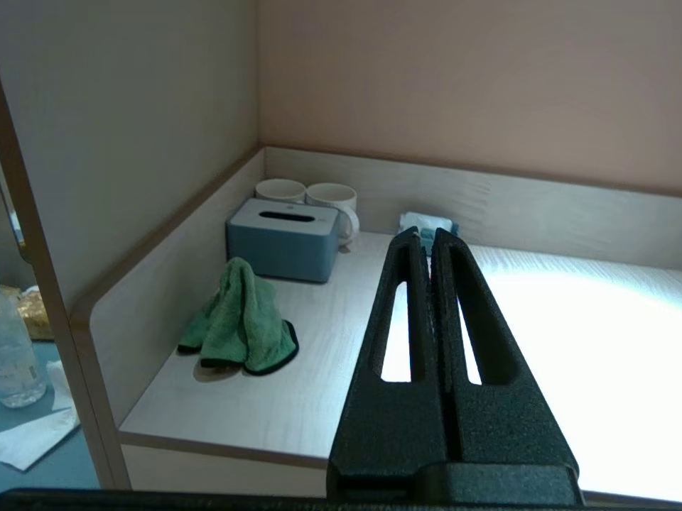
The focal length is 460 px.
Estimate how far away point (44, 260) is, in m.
0.367
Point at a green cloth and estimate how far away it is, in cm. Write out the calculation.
Location: (239, 334)
Opposite edges: (207, 303), (293, 357)
Apparent span = √((293 − 207)² + (357 − 303)²) = 102 px
Actual span ≈ 13.6 cm
Distance = focal length × actual span ÷ apparent span = 460 × 13.6 ÷ 102 = 61.3 cm
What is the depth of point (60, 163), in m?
0.363
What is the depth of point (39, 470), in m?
0.660
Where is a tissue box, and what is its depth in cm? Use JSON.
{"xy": [280, 233], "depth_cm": 69.7}
